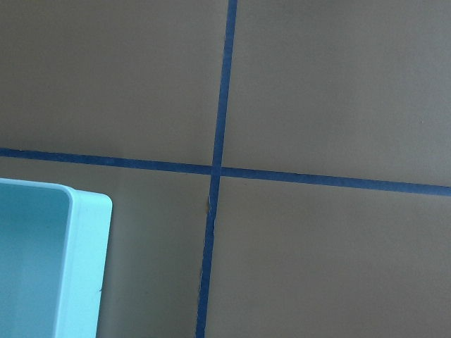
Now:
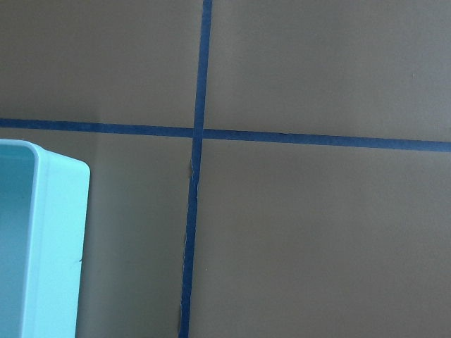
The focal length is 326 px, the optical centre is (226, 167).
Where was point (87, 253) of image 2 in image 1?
[107, 283]
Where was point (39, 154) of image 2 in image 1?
[73, 196]
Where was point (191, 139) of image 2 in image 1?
[209, 176]
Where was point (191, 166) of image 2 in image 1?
[208, 202]
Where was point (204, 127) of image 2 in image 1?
[222, 165]
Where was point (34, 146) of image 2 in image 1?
[68, 189]
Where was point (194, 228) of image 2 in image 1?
[209, 262]
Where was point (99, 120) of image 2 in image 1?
[122, 155]
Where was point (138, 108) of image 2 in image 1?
[160, 145]
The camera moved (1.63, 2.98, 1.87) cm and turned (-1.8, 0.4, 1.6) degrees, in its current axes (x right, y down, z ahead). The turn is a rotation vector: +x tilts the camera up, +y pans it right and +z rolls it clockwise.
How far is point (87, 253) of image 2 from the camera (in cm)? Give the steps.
Match in image 1: (107, 283)
Lens distortion: small
Corrected for the turn = (107, 283) rotated by (1.8, -0.4, -1.6) degrees = (109, 275)
Shift in x = 109 − 87 = 22 px
Pixels from centre = 109 − 226 = -117 px
Depth = (focal length × move right − pixels from centre × move ahead) / shift = (326 × 1.63 − (-117) × 1.87) / 22 = (531.38 − (-218.79)) / 22 = 750.17 / 22 = 34.1 cm
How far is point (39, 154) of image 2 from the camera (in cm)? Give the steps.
Match in image 1: (73, 196)
Lens distortion: small
Corrected for the turn = (73, 196) rotated by (1.8, -0.4, -1.6) degrees = (71, 190)
Shift in y = 190 − 154 = 36 px
Pixels from centre = 190 − 167 = 23 px
Depth = (focal length × move down − pixels from centre × move ahead) / shift = (326 × 2.98 − 23 × 1.87) / 36 = (971.48 − 43.01) / 36 = 928.47 / 36 = 25.8 cm
